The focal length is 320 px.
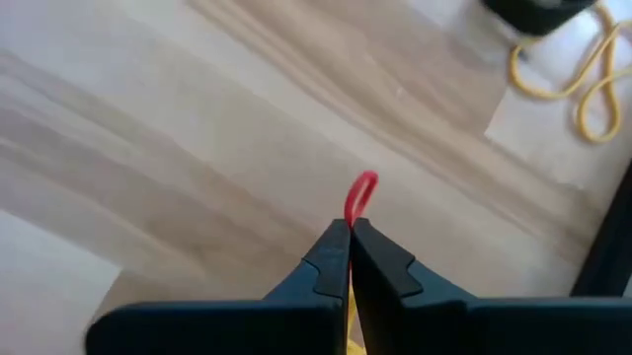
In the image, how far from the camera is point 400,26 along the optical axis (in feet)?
0.49

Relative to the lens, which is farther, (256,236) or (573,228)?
(573,228)

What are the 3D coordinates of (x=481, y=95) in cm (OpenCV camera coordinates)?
(7.9, -4.1, 15.9)

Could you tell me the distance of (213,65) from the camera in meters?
0.13

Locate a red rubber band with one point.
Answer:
(360, 195)

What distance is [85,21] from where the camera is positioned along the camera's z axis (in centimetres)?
12.4

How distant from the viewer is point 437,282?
0.06 meters

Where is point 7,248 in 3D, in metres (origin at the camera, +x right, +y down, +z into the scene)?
(-0.118, 0.027, 0.119)

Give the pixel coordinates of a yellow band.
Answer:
(578, 83)

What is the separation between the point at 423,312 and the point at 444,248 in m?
0.12

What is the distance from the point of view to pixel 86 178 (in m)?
0.12

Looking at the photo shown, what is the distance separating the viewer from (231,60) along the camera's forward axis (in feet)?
0.44

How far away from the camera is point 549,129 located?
0.17 metres

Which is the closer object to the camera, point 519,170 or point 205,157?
point 205,157

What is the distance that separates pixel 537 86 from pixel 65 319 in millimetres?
239

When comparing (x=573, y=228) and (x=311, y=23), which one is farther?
(x=573, y=228)

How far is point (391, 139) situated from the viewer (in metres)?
0.15

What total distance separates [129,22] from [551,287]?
0.771 feet

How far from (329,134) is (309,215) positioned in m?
0.04
